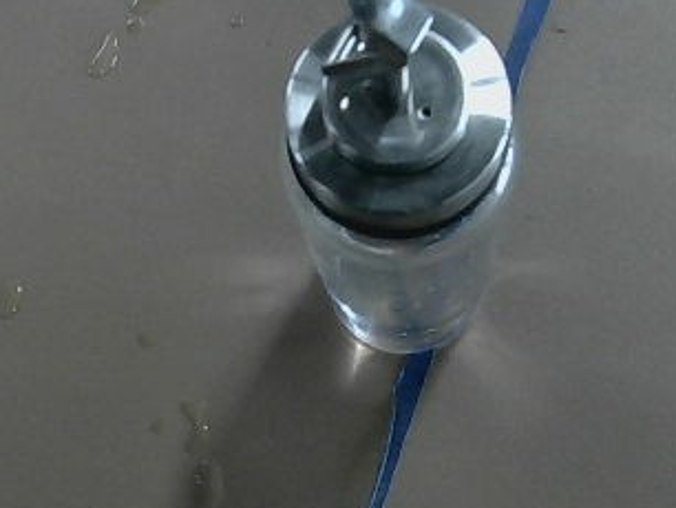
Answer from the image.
From where the picture was taken, point (228, 286) is about forty-two centimetres away.
Along the camera's viewing axis, point (217, 54) is forty-four centimetres out.
The range from the camera to point (442, 442) is forty centimetres.
Point (248, 115) is at a depth of forty-four centimetres.
From the viewpoint of this photo, point (162, 506) is forty centimetres away.
The z-distance from the camera to point (663, 49) is forty-two centimetres.
The z-distance from the camera to point (674, 414) is thirty-nine centimetres.
